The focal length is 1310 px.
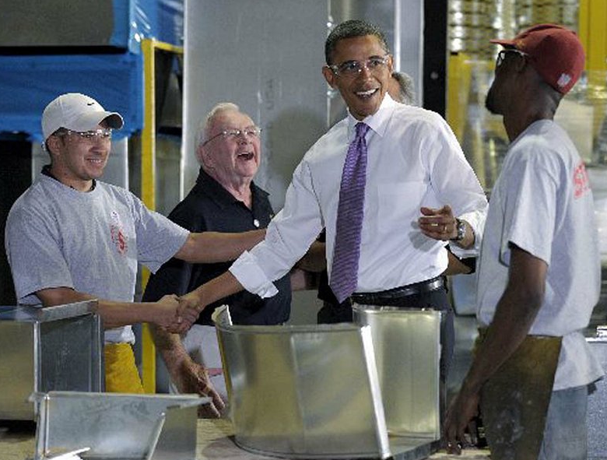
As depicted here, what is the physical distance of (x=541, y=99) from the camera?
8.45ft

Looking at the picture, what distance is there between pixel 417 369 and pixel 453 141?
105cm

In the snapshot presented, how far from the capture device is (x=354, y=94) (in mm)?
3550

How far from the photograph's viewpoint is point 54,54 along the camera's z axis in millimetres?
5053

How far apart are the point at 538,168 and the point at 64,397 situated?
3.29ft

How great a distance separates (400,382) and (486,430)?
20 cm

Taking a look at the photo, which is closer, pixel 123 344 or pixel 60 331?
pixel 60 331

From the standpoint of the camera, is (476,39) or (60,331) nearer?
(60,331)

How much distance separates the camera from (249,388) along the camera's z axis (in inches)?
102

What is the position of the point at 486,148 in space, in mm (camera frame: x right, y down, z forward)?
(729, -325, 5199)

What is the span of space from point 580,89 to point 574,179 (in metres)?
2.78

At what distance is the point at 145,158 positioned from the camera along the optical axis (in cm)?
511

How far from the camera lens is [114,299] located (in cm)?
369

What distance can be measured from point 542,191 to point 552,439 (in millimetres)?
493

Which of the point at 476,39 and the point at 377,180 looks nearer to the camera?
the point at 377,180

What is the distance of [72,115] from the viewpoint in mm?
3755

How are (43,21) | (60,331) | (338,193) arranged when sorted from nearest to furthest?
(60,331) → (338,193) → (43,21)

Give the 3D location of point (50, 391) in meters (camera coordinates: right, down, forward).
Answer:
(-0.53, 0.34, 2.74)

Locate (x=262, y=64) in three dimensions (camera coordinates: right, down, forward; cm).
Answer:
(-17, -67, 528)

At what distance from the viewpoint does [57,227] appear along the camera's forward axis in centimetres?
359

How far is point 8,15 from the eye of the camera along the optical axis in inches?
199

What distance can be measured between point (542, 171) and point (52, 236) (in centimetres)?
160

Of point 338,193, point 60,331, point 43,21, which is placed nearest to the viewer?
point 60,331
